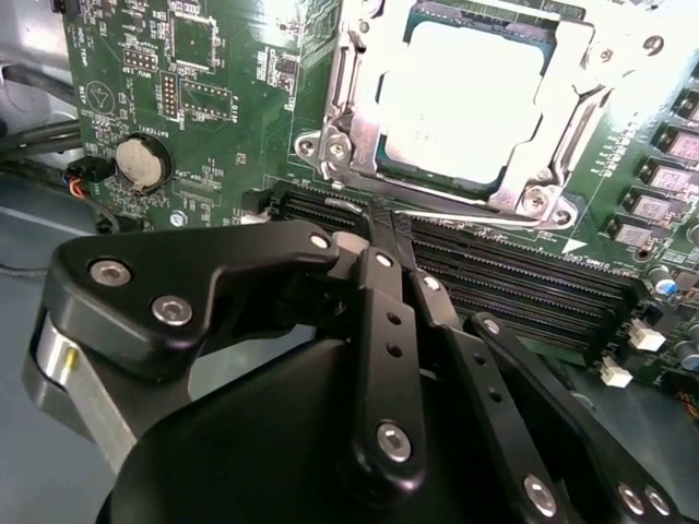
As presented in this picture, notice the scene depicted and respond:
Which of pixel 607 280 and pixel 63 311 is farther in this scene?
pixel 607 280

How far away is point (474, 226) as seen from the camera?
160 millimetres

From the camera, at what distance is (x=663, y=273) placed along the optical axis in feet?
0.492

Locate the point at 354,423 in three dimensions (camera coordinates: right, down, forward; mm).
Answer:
(1, 24, 64)

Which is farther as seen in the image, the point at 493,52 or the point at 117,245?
the point at 493,52

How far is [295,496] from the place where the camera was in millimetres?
58

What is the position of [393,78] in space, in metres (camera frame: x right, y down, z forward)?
(0.014, -0.056, 0.134)

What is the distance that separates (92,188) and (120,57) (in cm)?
6.2

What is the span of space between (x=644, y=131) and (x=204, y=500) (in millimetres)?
151

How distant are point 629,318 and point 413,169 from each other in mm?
93

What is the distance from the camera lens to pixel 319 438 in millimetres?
67

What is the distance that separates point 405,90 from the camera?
13.4cm

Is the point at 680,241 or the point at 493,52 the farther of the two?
the point at 680,241

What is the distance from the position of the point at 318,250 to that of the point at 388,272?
1.9 centimetres

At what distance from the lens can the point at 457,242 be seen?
164 mm

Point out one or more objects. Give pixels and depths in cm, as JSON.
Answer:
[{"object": "cpu", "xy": [464, 92], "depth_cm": 13.1}, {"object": "motherboard socket", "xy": [563, 135], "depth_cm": 13.3}]

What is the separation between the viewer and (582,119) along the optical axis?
0.428 feet

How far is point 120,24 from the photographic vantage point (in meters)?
0.151
